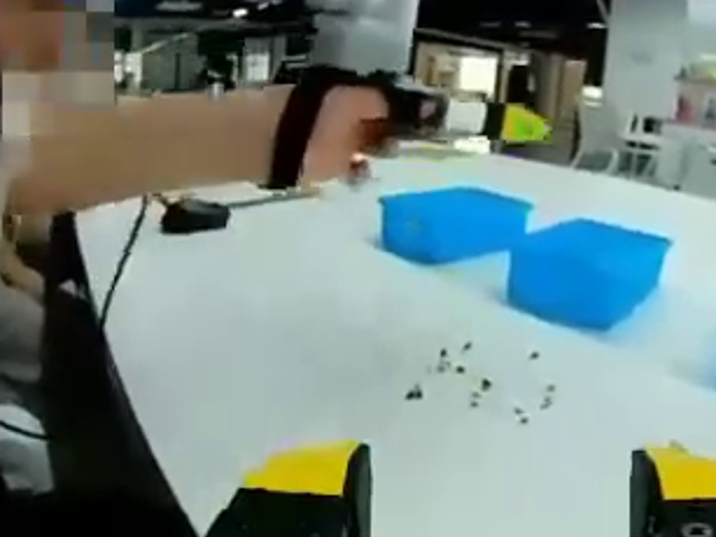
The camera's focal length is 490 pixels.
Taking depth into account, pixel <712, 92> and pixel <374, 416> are 14ft apart.
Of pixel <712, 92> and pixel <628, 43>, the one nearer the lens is pixel <712, 92>.
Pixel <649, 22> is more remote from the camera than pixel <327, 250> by 10ft.
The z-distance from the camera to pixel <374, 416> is 1ft.
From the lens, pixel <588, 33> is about 12ft away.
